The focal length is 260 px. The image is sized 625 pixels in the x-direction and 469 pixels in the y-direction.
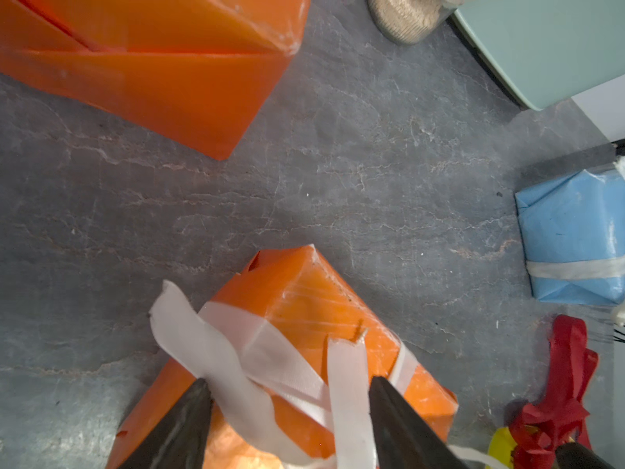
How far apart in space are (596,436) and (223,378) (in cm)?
61.3

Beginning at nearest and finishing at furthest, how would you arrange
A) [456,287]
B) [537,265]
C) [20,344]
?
[20,344] < [456,287] < [537,265]

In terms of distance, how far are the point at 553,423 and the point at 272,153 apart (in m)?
0.434

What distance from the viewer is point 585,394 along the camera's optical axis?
0.428 meters

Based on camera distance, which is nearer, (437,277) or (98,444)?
(98,444)

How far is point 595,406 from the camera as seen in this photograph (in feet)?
1.443

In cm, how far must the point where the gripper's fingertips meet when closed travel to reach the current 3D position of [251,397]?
1.5

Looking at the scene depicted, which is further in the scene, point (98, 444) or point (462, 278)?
point (462, 278)

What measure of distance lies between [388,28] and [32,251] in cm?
32.2

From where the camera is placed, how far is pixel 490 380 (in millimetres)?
314

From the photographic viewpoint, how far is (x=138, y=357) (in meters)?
0.145

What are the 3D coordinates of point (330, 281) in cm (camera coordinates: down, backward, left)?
(2.0, -12.1, -0.7)

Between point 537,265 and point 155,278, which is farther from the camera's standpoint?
point 537,265

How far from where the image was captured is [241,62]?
0.092 metres

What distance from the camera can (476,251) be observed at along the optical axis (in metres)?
0.320

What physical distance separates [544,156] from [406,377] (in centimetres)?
44.2

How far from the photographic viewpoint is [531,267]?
36.3 centimetres

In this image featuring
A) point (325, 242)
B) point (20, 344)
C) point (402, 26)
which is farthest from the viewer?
point (402, 26)

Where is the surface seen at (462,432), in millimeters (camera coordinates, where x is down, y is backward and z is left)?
(191, -284, -153)

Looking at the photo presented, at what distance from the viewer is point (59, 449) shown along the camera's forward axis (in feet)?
0.406

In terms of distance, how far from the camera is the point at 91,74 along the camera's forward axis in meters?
0.106

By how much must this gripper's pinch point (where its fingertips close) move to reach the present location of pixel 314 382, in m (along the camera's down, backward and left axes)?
(0.007, -0.017, -0.009)

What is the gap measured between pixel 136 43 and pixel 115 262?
0.359 ft

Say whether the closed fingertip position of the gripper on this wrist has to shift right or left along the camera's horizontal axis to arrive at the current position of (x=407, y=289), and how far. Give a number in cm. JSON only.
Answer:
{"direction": "right", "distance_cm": 9.8}

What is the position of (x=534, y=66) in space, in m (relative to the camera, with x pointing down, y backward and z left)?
(-0.178, -0.323, -0.248)

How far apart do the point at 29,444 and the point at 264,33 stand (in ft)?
0.684

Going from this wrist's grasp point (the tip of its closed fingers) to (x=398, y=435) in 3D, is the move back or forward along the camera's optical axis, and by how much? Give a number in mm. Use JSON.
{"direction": "back", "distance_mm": 22}
